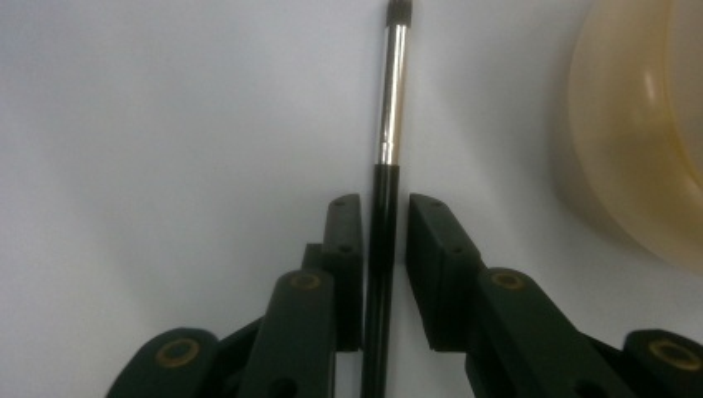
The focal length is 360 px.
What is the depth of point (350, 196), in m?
0.107
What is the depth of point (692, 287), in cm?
11.4
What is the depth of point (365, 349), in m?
0.097
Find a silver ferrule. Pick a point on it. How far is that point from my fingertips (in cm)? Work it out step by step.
Where the fingertips would meet: at (379, 219), depth ≈ 11.2 cm
Silver ferrule: at (397, 45), depth ≈ 11.0 cm
Ahead = object depth - fingertip depth = 11.0 - 11.2 = -0.2 cm
Right of the fingertips ≈ 0.5 cm
Down from the fingertips ≈ -5.4 cm
Straight-line distance = sqrt(ahead^2 + right^2 + down^2) = sqrt((-0.2)^2 + 0.5^2 + (-5.4)^2) = 5.4 cm
